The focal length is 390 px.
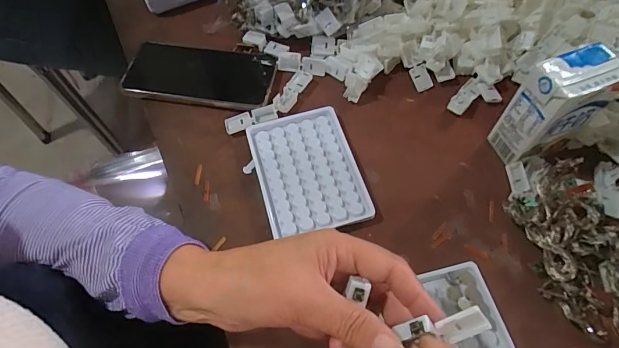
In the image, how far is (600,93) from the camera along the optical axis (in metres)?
0.313

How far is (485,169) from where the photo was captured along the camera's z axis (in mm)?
392

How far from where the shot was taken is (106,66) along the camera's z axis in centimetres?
84.8

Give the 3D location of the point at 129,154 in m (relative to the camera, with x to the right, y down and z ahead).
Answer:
(-0.416, -0.045, 0.895)

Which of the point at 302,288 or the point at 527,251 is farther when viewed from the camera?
the point at 527,251

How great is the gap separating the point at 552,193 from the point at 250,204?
0.911ft

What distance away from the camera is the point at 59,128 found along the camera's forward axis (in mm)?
1368

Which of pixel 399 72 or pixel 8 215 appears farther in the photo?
pixel 399 72

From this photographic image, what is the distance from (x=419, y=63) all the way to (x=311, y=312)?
1.067 feet

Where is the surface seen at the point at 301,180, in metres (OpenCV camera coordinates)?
(-0.008, 0.006, 0.377)

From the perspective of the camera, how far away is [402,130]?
414 mm

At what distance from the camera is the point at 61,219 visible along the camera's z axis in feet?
0.937

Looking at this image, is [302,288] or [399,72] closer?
[302,288]

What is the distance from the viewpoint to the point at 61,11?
0.750 meters

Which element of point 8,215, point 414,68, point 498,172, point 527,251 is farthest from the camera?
point 414,68

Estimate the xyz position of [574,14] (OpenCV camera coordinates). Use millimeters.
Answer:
(304, -182, 445)

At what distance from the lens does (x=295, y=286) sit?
8.97 inches

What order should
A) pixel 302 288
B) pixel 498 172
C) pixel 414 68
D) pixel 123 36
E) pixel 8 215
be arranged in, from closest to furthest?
pixel 302 288 → pixel 8 215 → pixel 498 172 → pixel 414 68 → pixel 123 36

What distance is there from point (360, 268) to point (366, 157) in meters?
0.170

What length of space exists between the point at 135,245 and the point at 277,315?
10.9cm

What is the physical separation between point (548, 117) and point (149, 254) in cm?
32.6

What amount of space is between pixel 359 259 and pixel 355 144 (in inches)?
7.16

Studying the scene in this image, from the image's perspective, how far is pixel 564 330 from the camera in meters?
0.315
